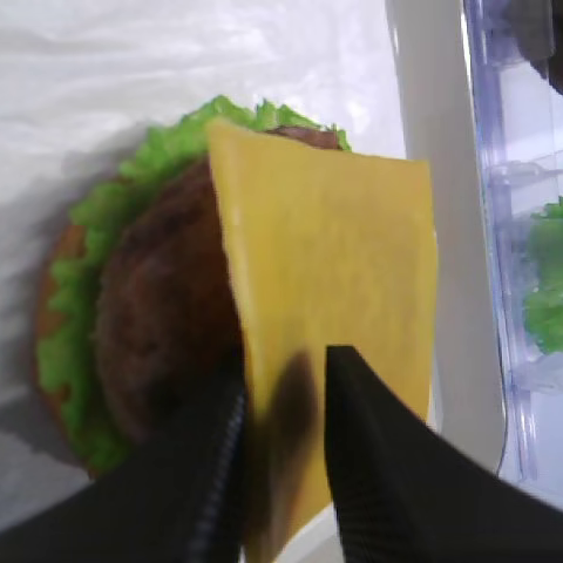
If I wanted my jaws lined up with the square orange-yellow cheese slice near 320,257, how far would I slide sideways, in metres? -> 0.006 meters to the right
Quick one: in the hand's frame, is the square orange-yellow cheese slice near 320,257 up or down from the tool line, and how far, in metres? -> 0.025 meters up
